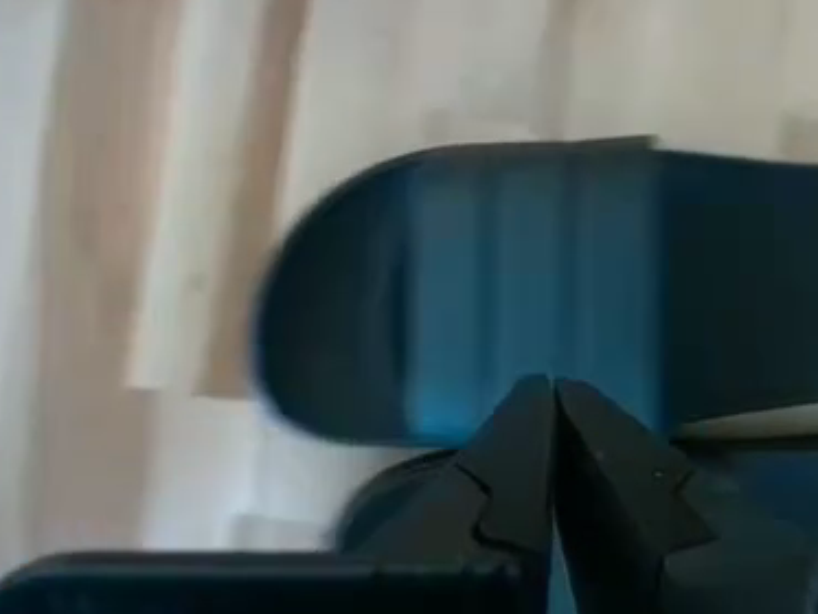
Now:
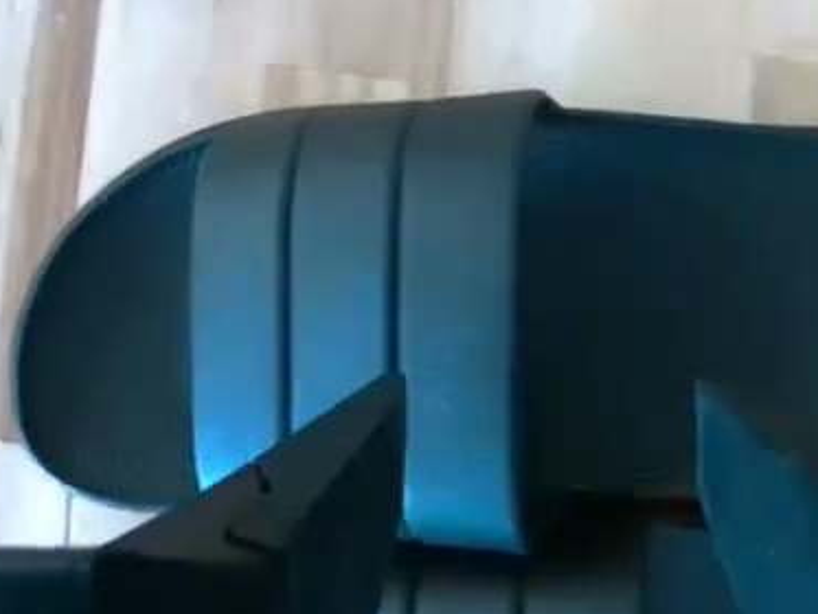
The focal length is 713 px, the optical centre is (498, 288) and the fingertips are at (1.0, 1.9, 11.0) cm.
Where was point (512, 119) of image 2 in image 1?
[646, 159]
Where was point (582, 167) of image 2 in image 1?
[682, 188]
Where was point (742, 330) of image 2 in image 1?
[788, 301]
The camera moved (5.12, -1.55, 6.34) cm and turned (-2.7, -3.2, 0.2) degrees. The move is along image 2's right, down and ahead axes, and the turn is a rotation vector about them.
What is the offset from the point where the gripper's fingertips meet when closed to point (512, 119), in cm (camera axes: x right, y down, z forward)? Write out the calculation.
In image 1: (646, 159)
Lens distortion: small
With the camera's turn undone = (646, 159) rotated by (2.7, 3.2, -0.2) degrees = (689, 121)
Shift in x = 689 - 512 = 177 px
Pixels from centre = 689 - 498 = 191 px
Depth = (focal length · move right - pixels from centre · move ahead) / shift = (713 · 5.12 - 191 · 6.34) / 177 = (3650.56 - 1210.94) / 177 = 2439.62 / 177 = 13.8 cm
Right of the camera = (x - centre x) · depth / focal length = (512 - 498) · 13.8 / 713 = 0.3 cm
Down from the camera = (y - centre y) · depth / focal length = (119 - 288) · 13.8 / 713 = -3.3 cm
From the fingertips = (right, down, depth) - fingertips = (0.3, -3.3, 13.8) - (1.0, 1.9, 11.0) = (-0.7, -5.2, 2.8) cm
Between the fingers? no
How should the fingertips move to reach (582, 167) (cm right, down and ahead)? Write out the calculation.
In image 1: (682, 188)
Lens distortion: small
With the camera's turn undone = (682, 188) rotated by (2.7, 3.2, -0.2) degrees = (726, 151)
Shift in x = 726 - 582 = 144 px
Pixels from centre = 726 - 498 = 228 px
Depth = (focal length · move right - pixels from centre · move ahead) / shift = (713 · 5.12 - 228 · 6.34) / 144 = (3650.56 - 1445.52) / 144 = 2205.04 / 144 = 15.3 cm
Right of the camera = (x - centre x) · depth / focal length = (582 - 498) · 15.3 / 713 = 1.8 cm
Down from the camera = (y - centre y) · depth / focal length = (167 - 288) · 15.3 / 713 = -2.6 cm
From the fingertips = (right, down, depth) - fingertips = (1.8, -2.6, 15.3) - (1.0, 1.9, 11.0) = (0.8, -4.5, 4.3) cm
Between the fingers? no
